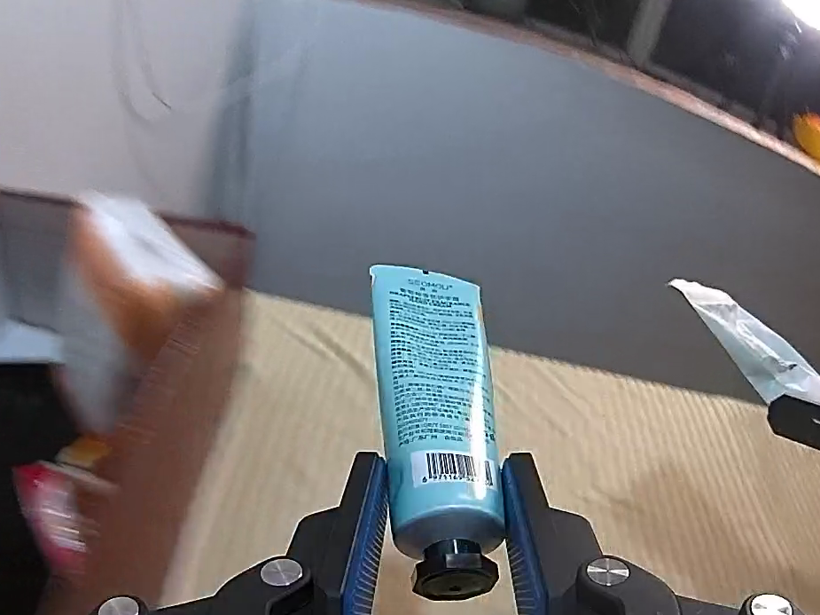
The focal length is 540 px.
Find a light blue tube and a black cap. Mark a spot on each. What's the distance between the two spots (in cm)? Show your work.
Light blue tube: pixel (433, 395), depth ~ 13.1 cm
Black cap: pixel (456, 568), depth ~ 10.6 cm
Difference in the image plane ~ 3.5 cm
Depth difference = 13.1 - 10.6 = 2.5 cm
Total distance = sqrt(difference in the image plane**2 + depth difference**2) = sqrt(3.5**2 + 2.5**2) = 4.3 cm
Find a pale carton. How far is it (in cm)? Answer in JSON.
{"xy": [128, 306], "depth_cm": 19.3}
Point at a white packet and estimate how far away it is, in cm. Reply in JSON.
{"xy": [748, 342], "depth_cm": 23.3}
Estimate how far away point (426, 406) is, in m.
0.129
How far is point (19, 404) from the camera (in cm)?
19.5
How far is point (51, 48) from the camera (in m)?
0.234
